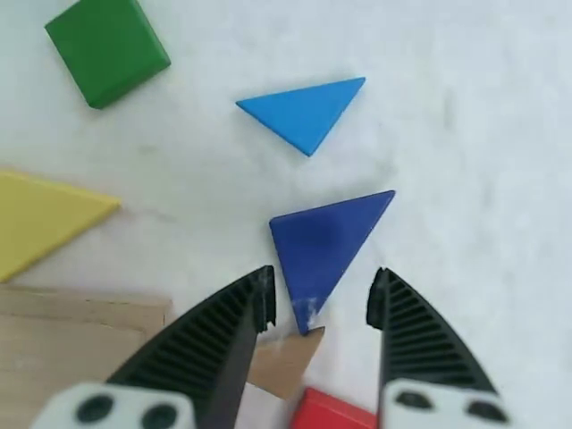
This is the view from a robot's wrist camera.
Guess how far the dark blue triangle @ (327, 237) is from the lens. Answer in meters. 0.171 meters
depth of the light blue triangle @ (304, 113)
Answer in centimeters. 16.2 centimeters
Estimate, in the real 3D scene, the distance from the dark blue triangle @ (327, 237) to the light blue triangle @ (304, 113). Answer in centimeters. 5.2 centimeters
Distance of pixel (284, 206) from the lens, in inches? 6.9 inches
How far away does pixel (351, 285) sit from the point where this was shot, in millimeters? 174 millimeters
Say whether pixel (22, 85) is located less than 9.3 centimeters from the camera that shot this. No
